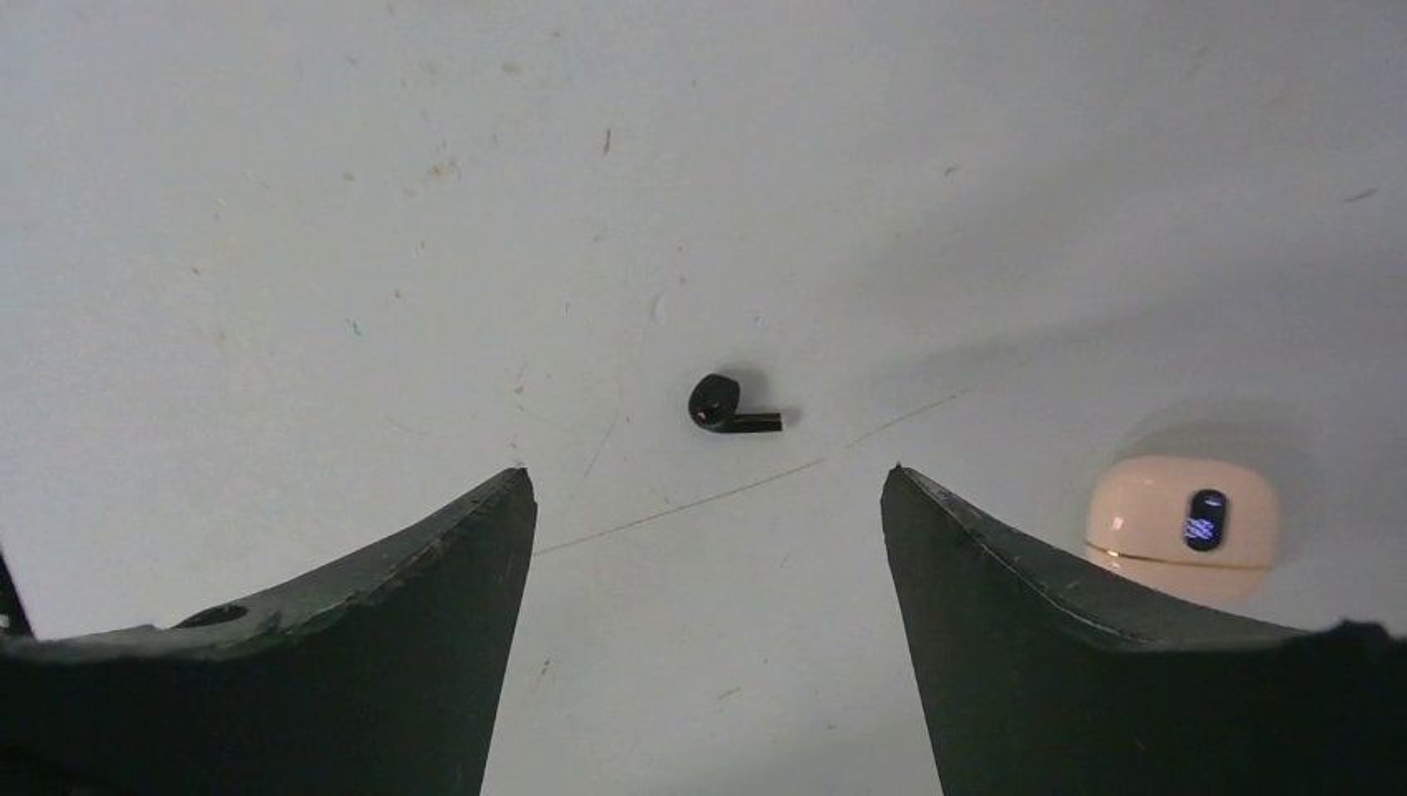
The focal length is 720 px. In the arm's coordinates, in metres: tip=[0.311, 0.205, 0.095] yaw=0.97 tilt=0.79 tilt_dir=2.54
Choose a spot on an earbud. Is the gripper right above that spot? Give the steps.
Earbud: pixel (715, 397)
Spot straight below the gripper: (708, 431)
Error right in the picture ≈ 0.003 m
Error up in the picture ≈ 0.010 m
Picture right, in the arm's axes = (cos(yaw), sin(yaw)) = (cos(0.97), sin(0.97)) = (0.565, 0.825)
Picture up, in the arm's axes = (-sin(yaw), cos(yaw)) = (-0.825, 0.565)
Move = error right × picture right + error up × picture up = 0.003 × (0.565, 0.825) + 0.010 × (-0.825, 0.565) = (-0.007, 0.008) m
Goal = tip + move = (0.311, 0.205) + (-0.007, 0.008) = (0.304, 0.213) m
Length of the move = √((-0.007)² + 0.008²) = 0.011 m
Lined up (within 0.02 m)? 0.011 < 0.02, so yes
